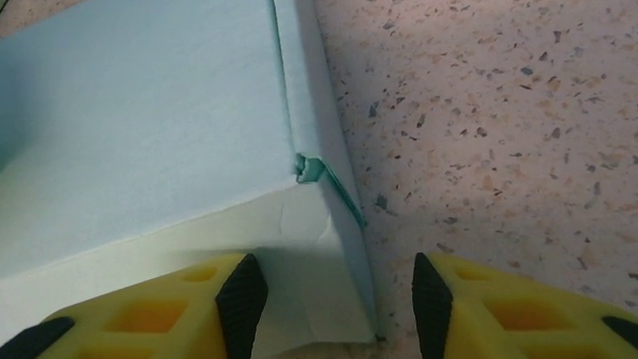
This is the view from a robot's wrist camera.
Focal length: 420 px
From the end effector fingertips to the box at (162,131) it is 5 centimetres.
